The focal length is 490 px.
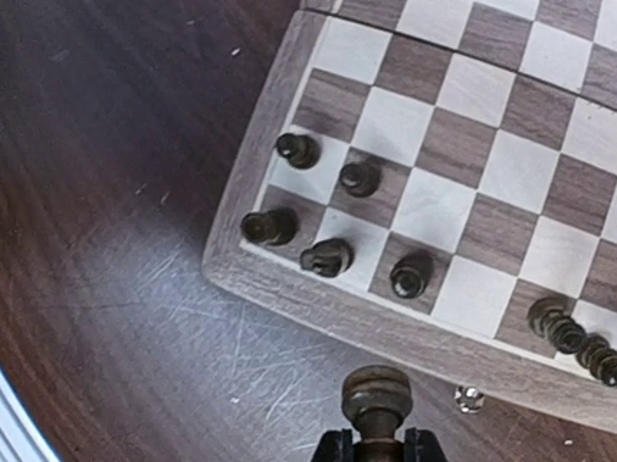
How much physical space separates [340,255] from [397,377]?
10.0cm

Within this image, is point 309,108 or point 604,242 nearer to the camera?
point 604,242

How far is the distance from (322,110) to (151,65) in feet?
0.41

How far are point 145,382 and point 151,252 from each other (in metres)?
0.08

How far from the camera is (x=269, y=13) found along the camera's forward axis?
0.849 feet

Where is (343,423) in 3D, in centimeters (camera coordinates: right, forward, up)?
(1.6, 24.6, -10.3)

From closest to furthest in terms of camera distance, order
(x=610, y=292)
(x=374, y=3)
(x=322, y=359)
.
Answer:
1. (x=610, y=292)
2. (x=374, y=3)
3. (x=322, y=359)

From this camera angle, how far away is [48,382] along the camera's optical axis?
300mm

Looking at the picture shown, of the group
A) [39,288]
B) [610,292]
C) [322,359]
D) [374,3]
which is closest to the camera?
[610,292]

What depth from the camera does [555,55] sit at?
195mm

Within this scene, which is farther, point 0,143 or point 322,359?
point 0,143

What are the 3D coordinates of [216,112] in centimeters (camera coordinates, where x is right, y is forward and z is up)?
(-5.2, 26.6, 6.5)

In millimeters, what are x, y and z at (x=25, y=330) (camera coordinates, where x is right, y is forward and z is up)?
(-203, 306, -73)

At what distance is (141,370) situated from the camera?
0.914 ft

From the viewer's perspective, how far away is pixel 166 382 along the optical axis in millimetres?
274

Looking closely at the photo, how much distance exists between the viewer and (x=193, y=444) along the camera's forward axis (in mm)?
270

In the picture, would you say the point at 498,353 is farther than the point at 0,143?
No

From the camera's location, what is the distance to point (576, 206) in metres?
0.19

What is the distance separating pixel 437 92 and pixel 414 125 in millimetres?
19

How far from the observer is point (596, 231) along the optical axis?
19.1 centimetres

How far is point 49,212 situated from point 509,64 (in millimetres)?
291

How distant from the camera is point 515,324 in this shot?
0.20 metres

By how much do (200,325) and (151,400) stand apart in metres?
0.06
